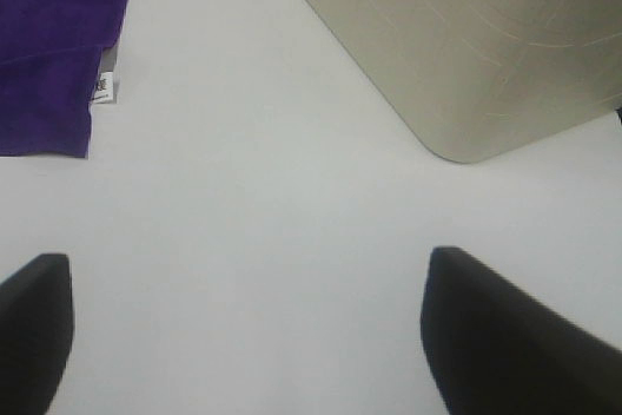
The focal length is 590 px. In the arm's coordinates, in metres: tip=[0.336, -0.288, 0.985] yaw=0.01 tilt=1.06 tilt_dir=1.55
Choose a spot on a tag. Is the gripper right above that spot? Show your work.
Tag: pixel (105, 89)
Where the gripper would land: below the picture
Offset right in the picture ≈ -0.091 m
Offset up in the picture ≈ 0.281 m
Picture right, in the arm's axes = (cos(yaw), sin(yaw)) = (cos(0.01), sin(0.01)) = (1.000, 0.010)
Picture up, in the arm's axes = (-sin(yaw), cos(yaw)) = (-0.010, 1.000)
Move = offset right × picture right + offset up × picture up = -0.091 × (1.000, 0.010) + 0.281 × (-0.010, 1.000) = (-0.094, 0.280) m
Goal = tip + move = (0.336, -0.288) + (-0.094, 0.280) = (0.242, -0.008) m
Length of the move = √((-0.094)² + 0.280²) = 0.295 m
Lined up (within 0.02 m)? 0.295 ≥ 0.02, so no
